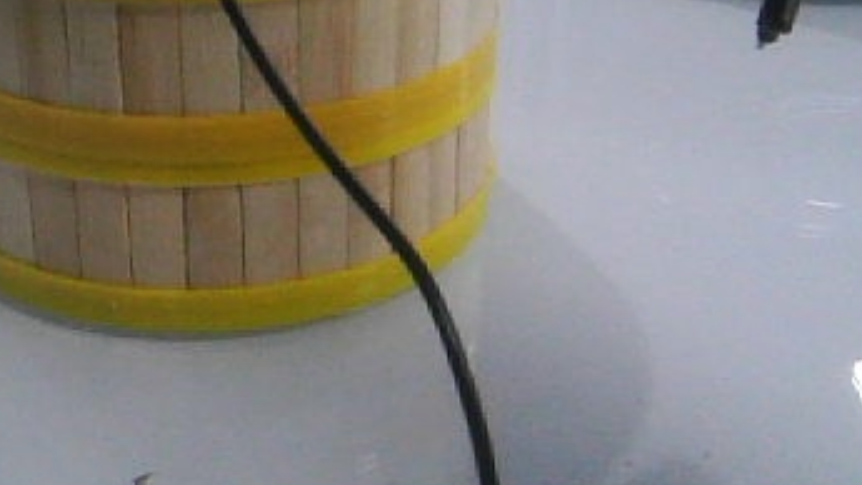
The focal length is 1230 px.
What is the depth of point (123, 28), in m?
0.362
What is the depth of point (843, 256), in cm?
44.9
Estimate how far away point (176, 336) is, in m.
0.400
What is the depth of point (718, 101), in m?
0.575
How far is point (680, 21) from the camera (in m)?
0.685
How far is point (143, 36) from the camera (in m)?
0.362
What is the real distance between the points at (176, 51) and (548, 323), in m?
0.157
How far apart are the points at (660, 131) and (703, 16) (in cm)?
16.3
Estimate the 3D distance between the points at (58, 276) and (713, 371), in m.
0.211
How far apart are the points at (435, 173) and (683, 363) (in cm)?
10.0
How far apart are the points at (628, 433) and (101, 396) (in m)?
0.158
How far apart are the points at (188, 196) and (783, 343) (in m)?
0.200
